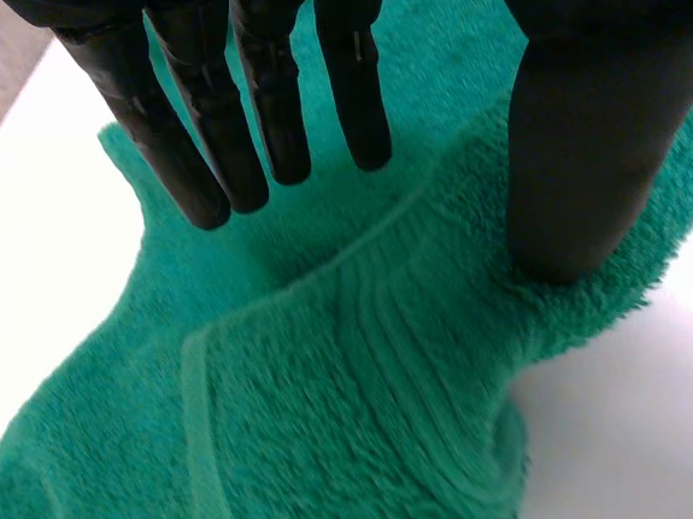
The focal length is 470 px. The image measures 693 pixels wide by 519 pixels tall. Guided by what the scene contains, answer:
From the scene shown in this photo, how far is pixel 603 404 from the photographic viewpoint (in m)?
0.173

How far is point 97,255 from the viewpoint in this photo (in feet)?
1.123

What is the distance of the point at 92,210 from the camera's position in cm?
36.3

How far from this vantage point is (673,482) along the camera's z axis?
0.158 metres

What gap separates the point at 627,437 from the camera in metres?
0.167

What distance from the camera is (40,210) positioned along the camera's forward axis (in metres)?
0.388

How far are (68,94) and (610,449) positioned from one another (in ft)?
1.638

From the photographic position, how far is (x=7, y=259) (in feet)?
1.238

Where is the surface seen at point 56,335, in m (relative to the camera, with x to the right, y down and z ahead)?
(-0.200, 0.052, 0.323)

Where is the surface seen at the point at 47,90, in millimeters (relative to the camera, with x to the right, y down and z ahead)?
(-290, -164, 458)

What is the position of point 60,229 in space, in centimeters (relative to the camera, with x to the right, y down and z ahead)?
(-22.2, -2.3, 36.6)

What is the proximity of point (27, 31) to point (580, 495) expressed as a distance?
2.099 ft

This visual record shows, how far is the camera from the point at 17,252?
14.83 inches

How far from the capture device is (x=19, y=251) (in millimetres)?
377

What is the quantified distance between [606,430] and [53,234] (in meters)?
0.388
